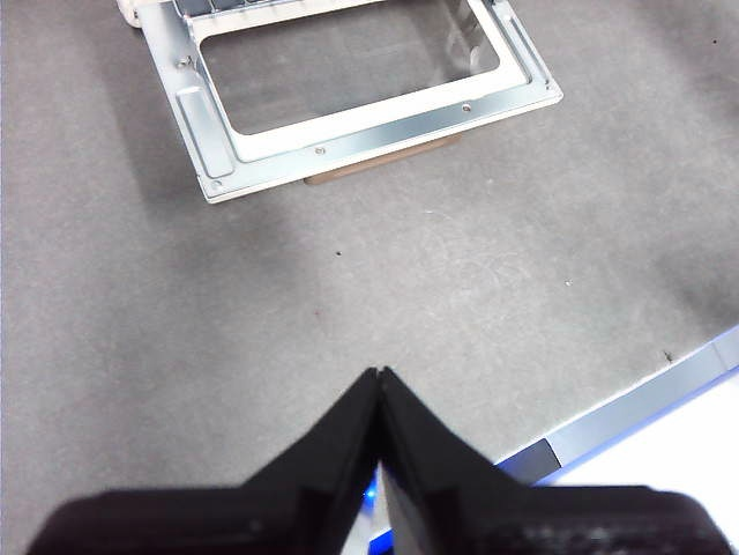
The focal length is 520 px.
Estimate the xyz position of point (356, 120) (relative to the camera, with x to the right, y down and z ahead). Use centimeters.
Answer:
(-1.6, -11.5, 38.2)

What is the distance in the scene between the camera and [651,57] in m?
0.515

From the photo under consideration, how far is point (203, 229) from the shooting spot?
1.250ft

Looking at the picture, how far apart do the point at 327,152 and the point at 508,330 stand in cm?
18.9

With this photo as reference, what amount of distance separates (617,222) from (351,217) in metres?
0.228

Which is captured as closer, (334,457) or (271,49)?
(334,457)

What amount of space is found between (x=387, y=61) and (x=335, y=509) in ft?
1.448

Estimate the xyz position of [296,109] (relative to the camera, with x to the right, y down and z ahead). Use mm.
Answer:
(-66, -137, 426)

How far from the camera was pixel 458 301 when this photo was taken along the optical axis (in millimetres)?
399

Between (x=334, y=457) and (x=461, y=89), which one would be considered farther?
(x=461, y=89)

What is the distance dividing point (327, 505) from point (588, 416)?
0.365m

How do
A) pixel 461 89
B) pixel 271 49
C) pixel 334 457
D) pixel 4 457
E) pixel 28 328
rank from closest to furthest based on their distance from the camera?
1. pixel 334 457
2. pixel 4 457
3. pixel 28 328
4. pixel 461 89
5. pixel 271 49

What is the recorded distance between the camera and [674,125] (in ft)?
1.622

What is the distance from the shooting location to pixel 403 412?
104 millimetres

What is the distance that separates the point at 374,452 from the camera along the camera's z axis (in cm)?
11.1

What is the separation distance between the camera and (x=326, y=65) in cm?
44.4

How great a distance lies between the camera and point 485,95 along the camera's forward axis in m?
0.409
